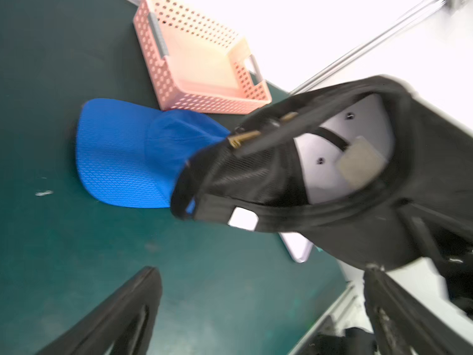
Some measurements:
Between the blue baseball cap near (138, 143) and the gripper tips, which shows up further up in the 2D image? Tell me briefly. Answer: In the 2D image, the blue baseball cap near (138, 143) appears further up.
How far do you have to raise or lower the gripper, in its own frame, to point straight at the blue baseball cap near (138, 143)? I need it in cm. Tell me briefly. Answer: The gripper should go 3.3 cm down.
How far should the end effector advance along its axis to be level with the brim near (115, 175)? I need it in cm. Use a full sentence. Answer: Projected onto the approach axis, the distance from the fingertips to the brim near (115, 175) comes to 18.3 cm.
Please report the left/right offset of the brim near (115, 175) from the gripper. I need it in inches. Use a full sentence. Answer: Centering the tool tip on the brim near (115, 175) calls for a sideways translation of 7.7 in to the left.
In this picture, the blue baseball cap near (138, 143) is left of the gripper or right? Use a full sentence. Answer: In this image, the blue baseball cap near (138, 143) sits on the gripper's left.
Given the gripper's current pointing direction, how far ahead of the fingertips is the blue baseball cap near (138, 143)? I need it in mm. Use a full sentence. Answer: Depth-wise, along the approach, the blue baseball cap near (138, 143) lies in front of the fingers by 228 mm.
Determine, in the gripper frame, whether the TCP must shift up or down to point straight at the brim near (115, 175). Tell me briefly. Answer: The gripper should go down.
